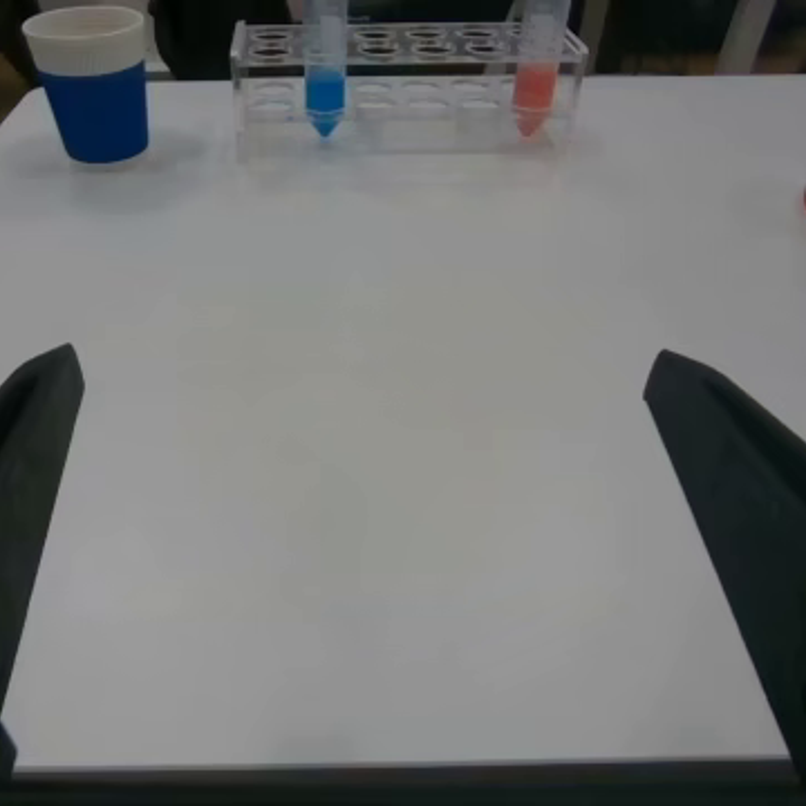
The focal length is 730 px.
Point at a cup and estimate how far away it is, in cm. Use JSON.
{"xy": [83, 41], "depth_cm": 43.6}
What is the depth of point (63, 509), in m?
0.28
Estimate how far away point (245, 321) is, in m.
0.37
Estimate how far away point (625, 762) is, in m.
0.21
